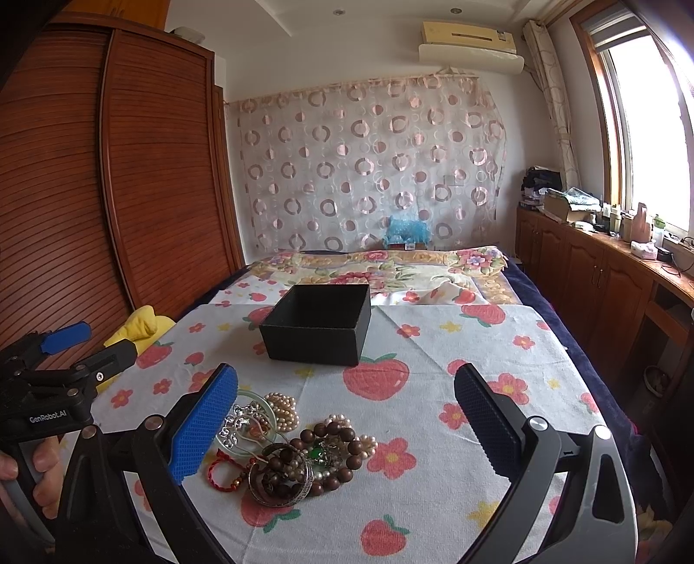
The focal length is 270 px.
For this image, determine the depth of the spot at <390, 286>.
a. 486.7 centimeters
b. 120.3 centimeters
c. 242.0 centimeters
b
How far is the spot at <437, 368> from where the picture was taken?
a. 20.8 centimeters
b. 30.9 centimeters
b
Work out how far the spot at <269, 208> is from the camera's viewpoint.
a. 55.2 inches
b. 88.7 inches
b
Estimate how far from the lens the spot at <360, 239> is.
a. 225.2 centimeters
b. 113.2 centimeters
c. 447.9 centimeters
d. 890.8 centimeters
a
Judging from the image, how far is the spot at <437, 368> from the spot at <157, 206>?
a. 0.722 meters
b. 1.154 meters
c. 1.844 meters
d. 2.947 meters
b
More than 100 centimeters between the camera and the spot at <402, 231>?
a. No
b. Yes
b
